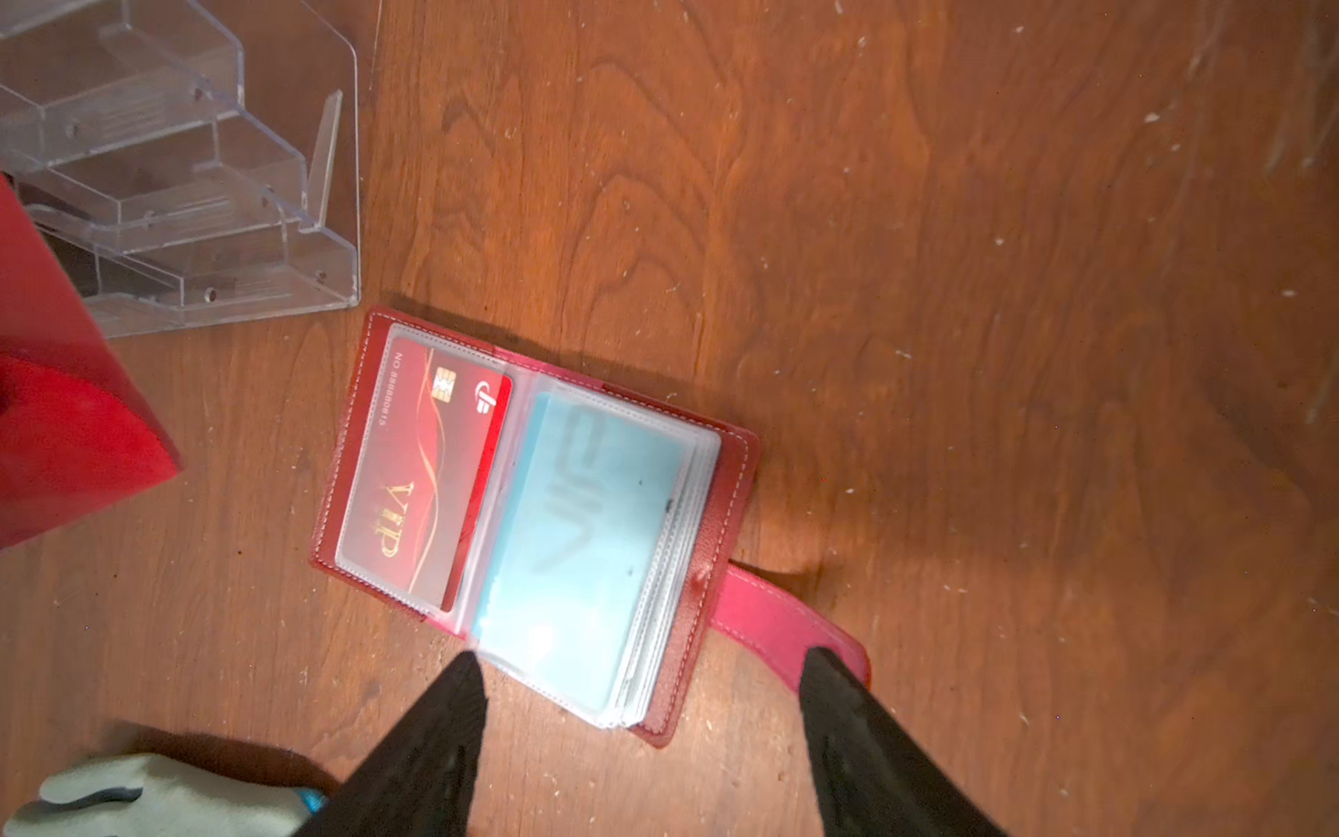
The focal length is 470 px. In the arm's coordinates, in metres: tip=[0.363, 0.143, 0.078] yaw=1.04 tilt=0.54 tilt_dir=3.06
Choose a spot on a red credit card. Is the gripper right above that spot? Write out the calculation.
Red credit card: pixel (439, 405)
Where the gripper would land: (681, 581)
Gap right in the picture ≈ -0.091 m
Gap up in the picture ≈ 0.054 m
Picture right, in the arm's axes = (cos(yaw), sin(yaw)) = (cos(1.04), sin(1.04)) = (0.506, 0.862)
Picture up, in the arm's axes = (-sin(yaw), cos(yaw)) = (-0.862, 0.506)
Move = gap right × picture right + gap up × picture up = -0.091 × (0.506, 0.862) + 0.054 × (-0.862, 0.506) = (-0.093, -0.051) m
Goal = tip + move = (0.363, 0.143) + (-0.093, -0.051) = (0.270, 0.092) m
Length of the move = √((-0.093)² + (-0.051)²) = 0.106 m
Lined up (within 0.02 m)? 0.106 ≥ 0.02, so no
